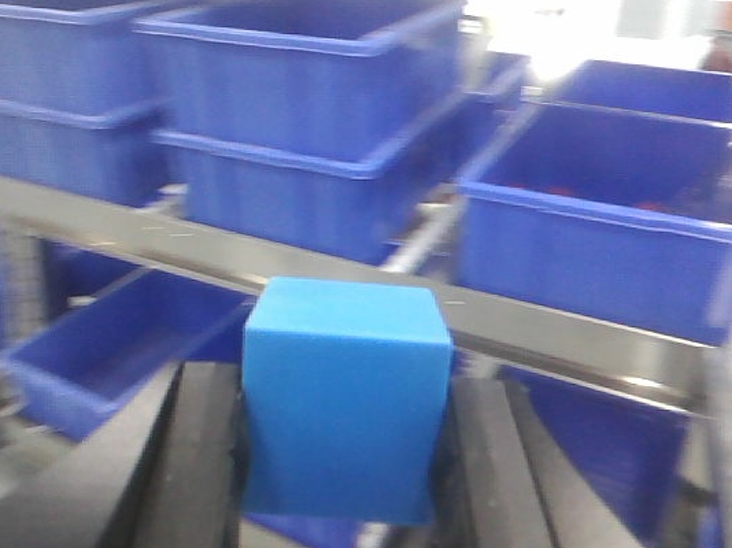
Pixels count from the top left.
Q1. To grasp the matte sky-blue cube at column 346, row 373, what opening width is needed?
A1. 0.032 meters

Q2. Guess how far the matte sky-blue cube at column 346, row 373 is from the lens.
A2. 0.107 meters

